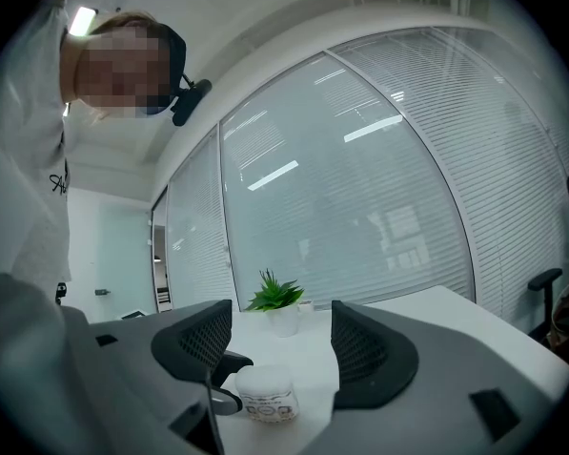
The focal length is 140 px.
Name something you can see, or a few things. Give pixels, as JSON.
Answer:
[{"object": "container", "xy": [268, 394]}]

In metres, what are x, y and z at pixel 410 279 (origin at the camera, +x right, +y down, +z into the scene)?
(0.435, 0.177, 0.390)

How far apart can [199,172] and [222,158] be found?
31.7 centimetres

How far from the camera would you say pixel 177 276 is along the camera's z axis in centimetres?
111.0

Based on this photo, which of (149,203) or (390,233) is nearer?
(390,233)

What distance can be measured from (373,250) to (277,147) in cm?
66.6

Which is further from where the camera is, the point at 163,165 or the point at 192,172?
the point at 163,165

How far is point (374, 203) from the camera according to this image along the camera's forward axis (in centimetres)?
47.9

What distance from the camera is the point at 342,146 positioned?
552mm

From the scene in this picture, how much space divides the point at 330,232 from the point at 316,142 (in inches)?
16.46

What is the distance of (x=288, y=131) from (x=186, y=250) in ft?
3.81

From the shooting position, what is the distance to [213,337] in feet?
0.21

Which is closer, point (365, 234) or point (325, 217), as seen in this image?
point (365, 234)

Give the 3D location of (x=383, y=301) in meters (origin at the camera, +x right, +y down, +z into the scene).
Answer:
(0.343, 0.253, 0.407)

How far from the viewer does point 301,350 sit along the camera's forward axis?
0.28m

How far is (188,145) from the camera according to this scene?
4.289 feet

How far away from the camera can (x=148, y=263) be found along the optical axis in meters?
1.58

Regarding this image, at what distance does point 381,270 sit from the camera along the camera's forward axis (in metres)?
0.44
